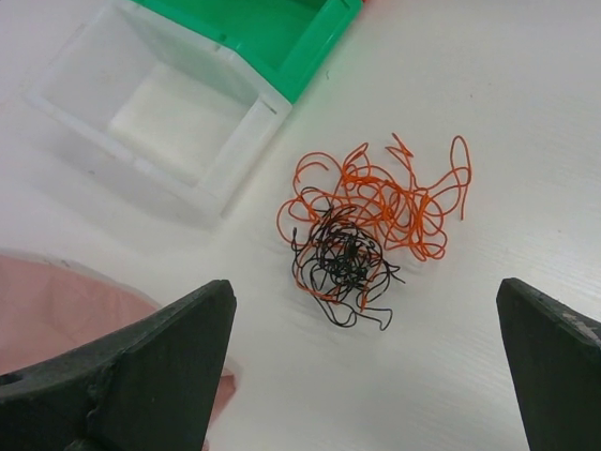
<question>the white bin at (163, 96) how wide
(in inches)</question>
<answer>4.7 inches.</answer>
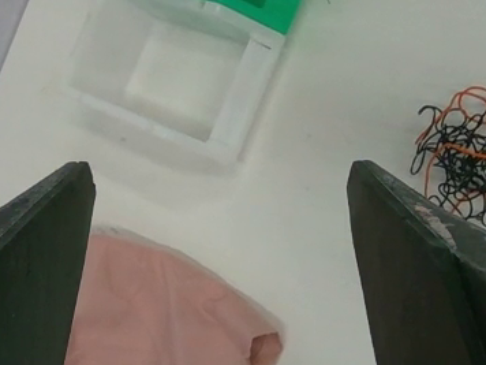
<question>the translucent white plastic bin at (175, 60) how wide
(in inches)</question>
<answer>4.6 inches.</answer>
